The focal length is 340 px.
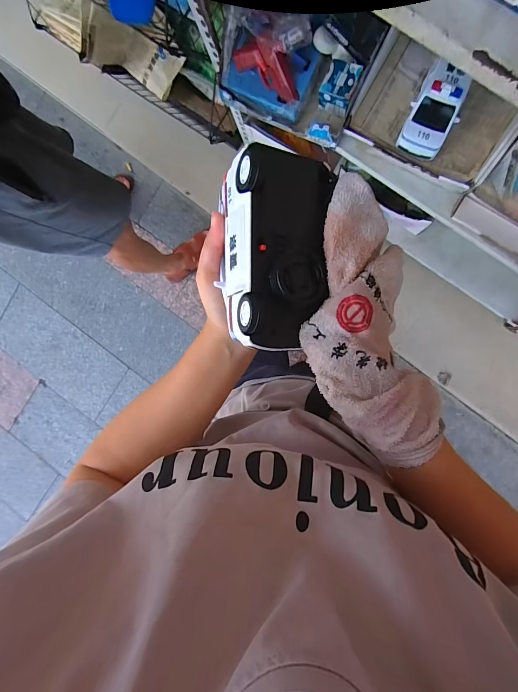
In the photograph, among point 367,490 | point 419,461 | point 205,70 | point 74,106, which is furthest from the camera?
point 74,106

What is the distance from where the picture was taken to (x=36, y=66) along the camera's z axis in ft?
4.302

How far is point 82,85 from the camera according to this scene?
1.420 meters

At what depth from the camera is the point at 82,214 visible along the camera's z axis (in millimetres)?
702

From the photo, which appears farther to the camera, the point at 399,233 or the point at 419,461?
the point at 399,233

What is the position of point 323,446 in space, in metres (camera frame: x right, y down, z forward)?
(0.062, 0.097, 0.332)

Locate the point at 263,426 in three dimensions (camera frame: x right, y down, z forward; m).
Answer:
(0.005, 0.080, 0.339)

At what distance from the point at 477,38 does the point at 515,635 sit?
0.489 meters

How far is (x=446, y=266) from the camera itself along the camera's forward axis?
0.983 meters

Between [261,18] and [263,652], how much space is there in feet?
2.546

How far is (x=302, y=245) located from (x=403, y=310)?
0.888m

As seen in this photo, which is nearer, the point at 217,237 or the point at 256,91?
the point at 217,237

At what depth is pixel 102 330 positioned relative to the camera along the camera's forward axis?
1459mm

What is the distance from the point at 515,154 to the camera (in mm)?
570

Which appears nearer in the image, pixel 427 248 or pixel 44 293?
pixel 427 248

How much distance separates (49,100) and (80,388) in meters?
1.164

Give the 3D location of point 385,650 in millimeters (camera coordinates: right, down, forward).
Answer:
(59, 140, 159)

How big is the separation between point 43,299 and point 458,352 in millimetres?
1622

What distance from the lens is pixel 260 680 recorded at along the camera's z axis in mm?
132

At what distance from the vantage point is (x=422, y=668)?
0.153 metres

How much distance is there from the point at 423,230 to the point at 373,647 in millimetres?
1005

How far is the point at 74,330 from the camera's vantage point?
1483 millimetres

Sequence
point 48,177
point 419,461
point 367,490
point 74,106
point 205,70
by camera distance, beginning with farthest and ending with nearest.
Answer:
point 74,106 > point 205,70 > point 48,177 > point 419,461 > point 367,490
